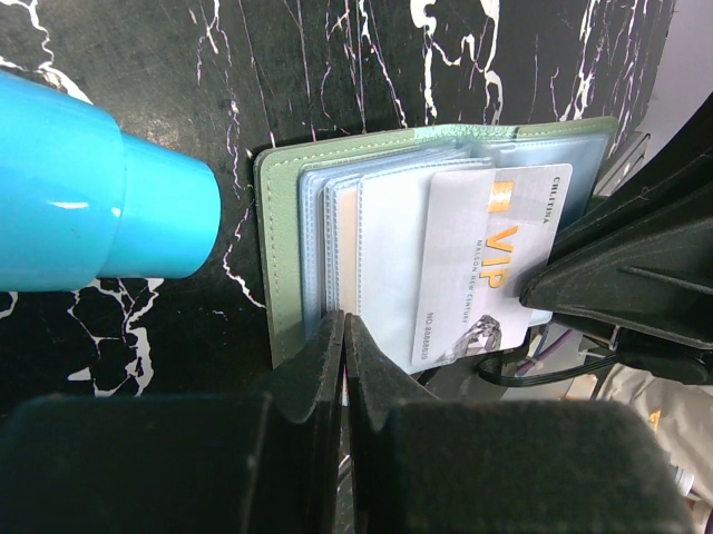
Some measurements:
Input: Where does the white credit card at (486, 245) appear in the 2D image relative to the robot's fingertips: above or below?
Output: Above
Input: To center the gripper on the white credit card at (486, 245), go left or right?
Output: Right
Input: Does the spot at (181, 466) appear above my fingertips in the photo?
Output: No
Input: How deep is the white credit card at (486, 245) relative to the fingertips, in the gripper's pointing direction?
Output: Roughly 24 mm
